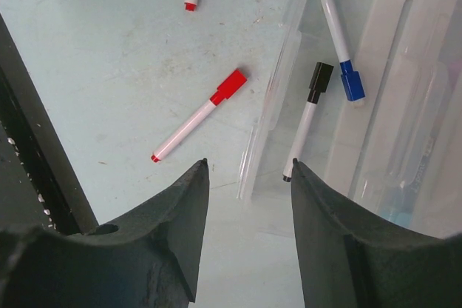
Input: Tell me how much farther the gripper must advance to line up with the red-capped marker at 230,86. A rough figure will do.
Output: 11cm
Input: I need to center on the red-capped marker at 230,86. Shift left or right?
Output: left
Input: In order to align with the blue-capped marker at 351,80, should the arm translate left or right?
Output: right
Input: After going 20cm forward, am I still short of the blue-capped marker at 351,80?
Output: no
